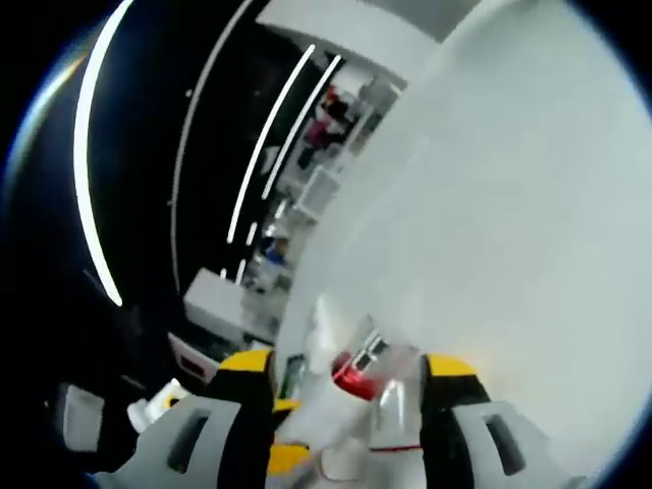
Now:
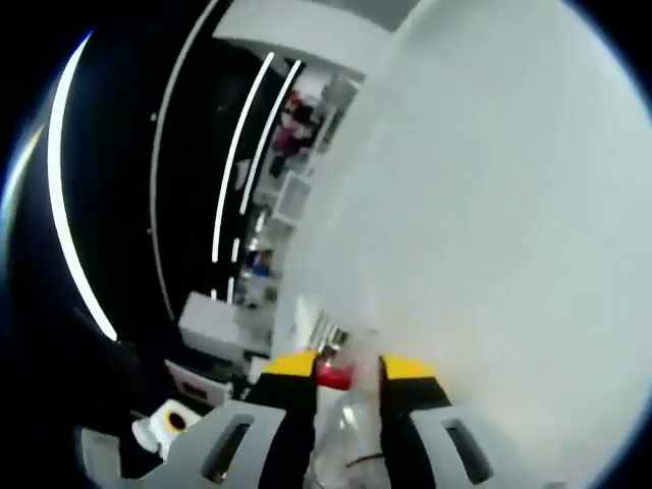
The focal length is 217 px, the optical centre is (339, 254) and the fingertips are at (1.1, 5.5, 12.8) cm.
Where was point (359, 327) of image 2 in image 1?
[381, 325]
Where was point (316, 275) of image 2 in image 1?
[336, 272]
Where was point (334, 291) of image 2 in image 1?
[353, 290]
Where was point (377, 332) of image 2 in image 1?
[398, 331]
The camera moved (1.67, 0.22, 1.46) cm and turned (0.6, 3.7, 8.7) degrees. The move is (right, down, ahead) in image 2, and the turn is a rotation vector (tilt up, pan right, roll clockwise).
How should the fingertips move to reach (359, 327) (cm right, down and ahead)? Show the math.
In image 1: (381, 325)
Lens distortion: too large to triangulate
Estimated depth ~ 16.5 cm
Right of the camera ~ 1.5 cm
Down from the camera ~ 5.8 cm
From the fingertips = (right, down, depth) - fingertips = (1.5, 5.8, 16.5) - (1.1, 5.5, 12.8) = (0.4, 0.3, 3.7) cm
Would closing now pinch that exact spot? no
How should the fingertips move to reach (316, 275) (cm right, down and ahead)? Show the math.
In image 1: (336, 272)
Lens distortion: small
With the camera's turn undone = (336, 272) rotated by (-0.6, -3.7, -8.7) degrees = (325, 276)
Disparity in x = 325 - 316 = 9 px, too small to triangulate
Estimated depth ~ 34.2 cm
Right of the camera = (x - centre x) * depth / focal length = (316 - 339) * 34.2 / 217 = -3.6 cm
Down from the camera = (y - centre y) * depth / focal length = (275 - 254) * 34.2 / 217 = 3.3 cm
From the fingertips = (right, down, depth) - fingertips = (-3.6, 3.3, 34.2) - (1.1, 5.5, 12.8) = (-4.7, -2.2, 21.4) cm
Would closing now pinch that exact spot? no
